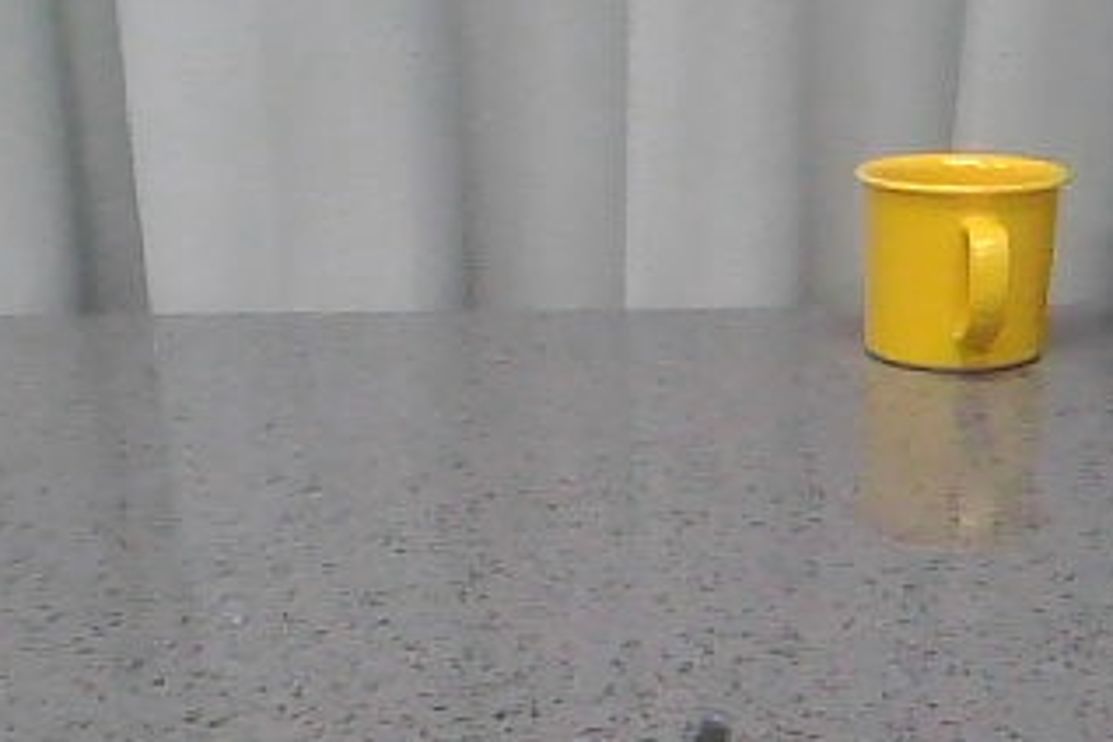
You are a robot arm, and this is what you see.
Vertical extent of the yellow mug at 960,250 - 6.6 cm
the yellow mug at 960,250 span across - 6.7 cm
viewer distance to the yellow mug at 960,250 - 60.7 cm
